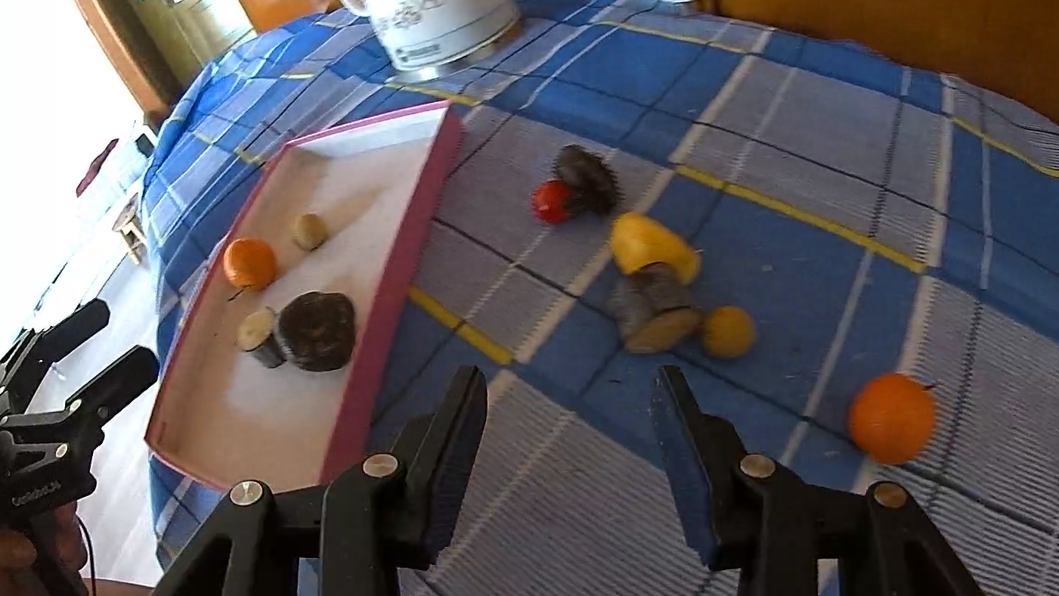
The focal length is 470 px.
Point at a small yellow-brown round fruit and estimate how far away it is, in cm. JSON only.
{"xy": [726, 326], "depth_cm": 19.6}
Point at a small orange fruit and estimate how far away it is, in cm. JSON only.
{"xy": [890, 422], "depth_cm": 14.2}
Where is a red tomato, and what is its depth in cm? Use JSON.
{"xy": [549, 200], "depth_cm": 26.4}
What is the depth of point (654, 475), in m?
0.180
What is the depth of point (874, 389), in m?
0.154
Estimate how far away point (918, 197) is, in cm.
22.9
